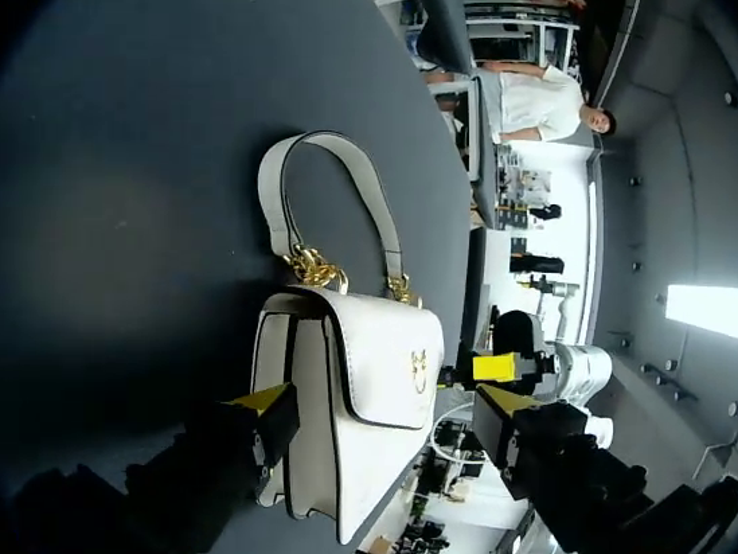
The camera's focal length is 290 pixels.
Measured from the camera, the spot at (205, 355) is 0.111 metres away.
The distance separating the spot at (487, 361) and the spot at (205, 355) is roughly 0.257 metres.
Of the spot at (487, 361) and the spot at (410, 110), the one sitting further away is the spot at (410, 110).
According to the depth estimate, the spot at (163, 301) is 0.093 metres from the camera.
